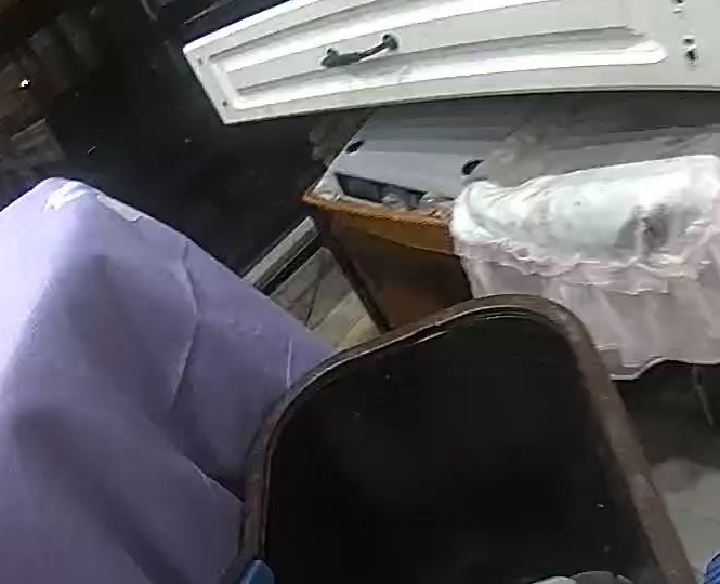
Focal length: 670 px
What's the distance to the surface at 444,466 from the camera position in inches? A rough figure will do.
18
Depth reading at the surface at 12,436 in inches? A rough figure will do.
8
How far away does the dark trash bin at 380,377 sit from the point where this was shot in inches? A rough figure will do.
17
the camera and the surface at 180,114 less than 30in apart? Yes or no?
No
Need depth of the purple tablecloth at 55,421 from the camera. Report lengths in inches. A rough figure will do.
9
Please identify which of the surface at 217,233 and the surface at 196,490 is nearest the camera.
surface at 196,490
